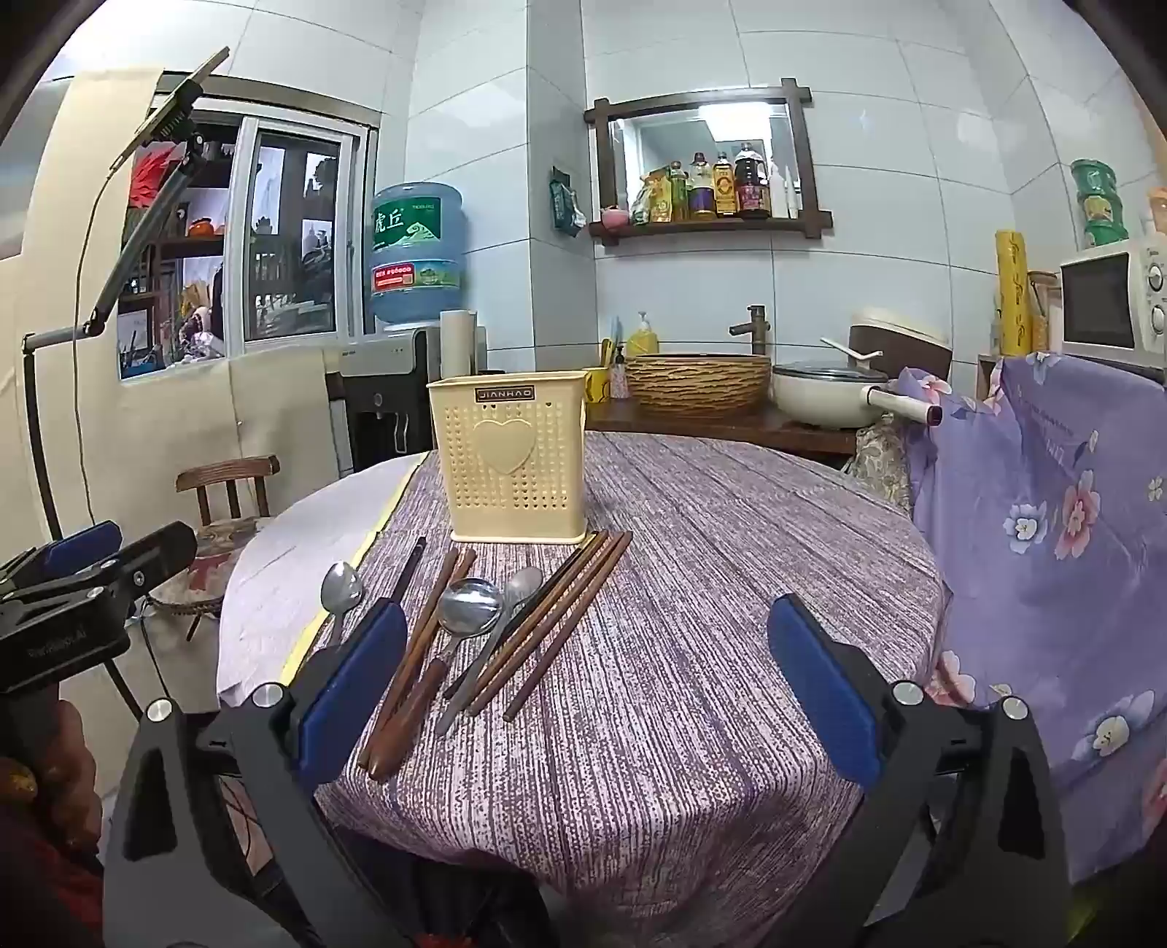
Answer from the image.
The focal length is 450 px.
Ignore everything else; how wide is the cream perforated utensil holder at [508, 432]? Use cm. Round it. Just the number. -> 13
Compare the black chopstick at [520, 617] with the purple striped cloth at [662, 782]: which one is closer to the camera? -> purple striped cloth
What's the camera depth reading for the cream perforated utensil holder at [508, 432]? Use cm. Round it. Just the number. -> 39
